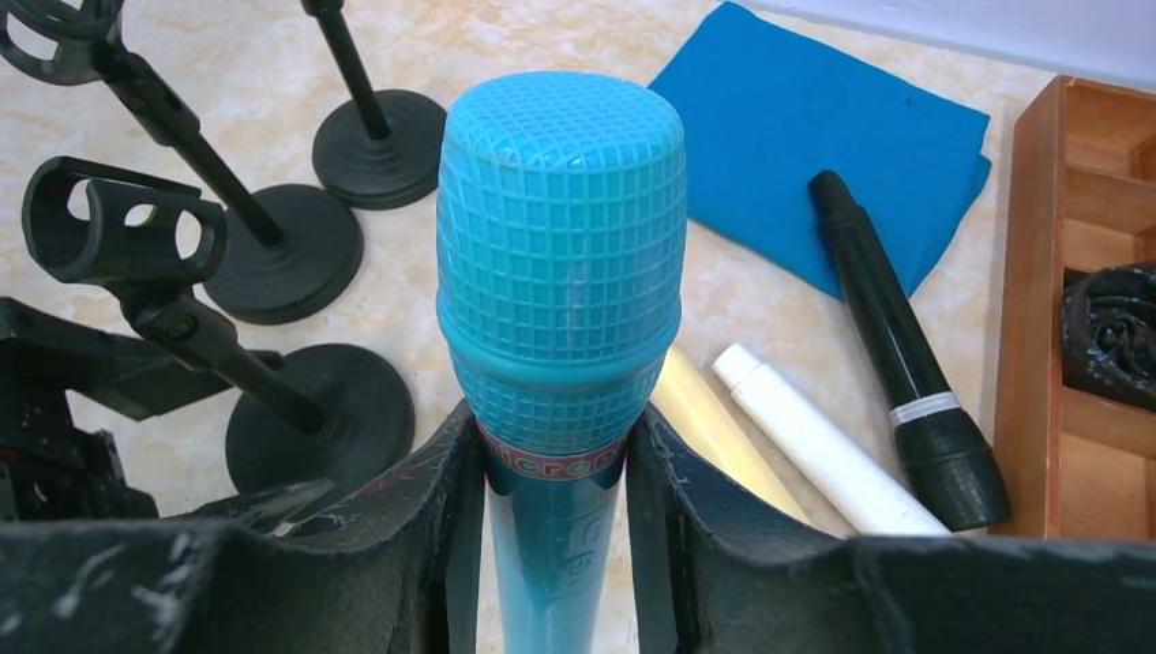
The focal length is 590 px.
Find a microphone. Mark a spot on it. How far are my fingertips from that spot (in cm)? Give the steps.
Where the fingertips would meet: pixel (562, 412), depth ≈ 14.9 cm
Microphone: pixel (563, 149), depth ≈ 7.8 cm
Forward = object depth - fingertip depth = 7.8 - 14.9 = -7.1 cm
Right of the fingertips ≈ 0.2 cm
Down from the fingertips ≈ -4.5 cm
Straight-line distance = sqrt(forward^2 + right^2 + down^2) = sqrt((-7.1)^2 + 0.2^2 + (-4.5)^2) = 8.4 cm
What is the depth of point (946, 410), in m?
0.319
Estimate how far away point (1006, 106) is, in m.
0.474
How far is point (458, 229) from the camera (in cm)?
8.7
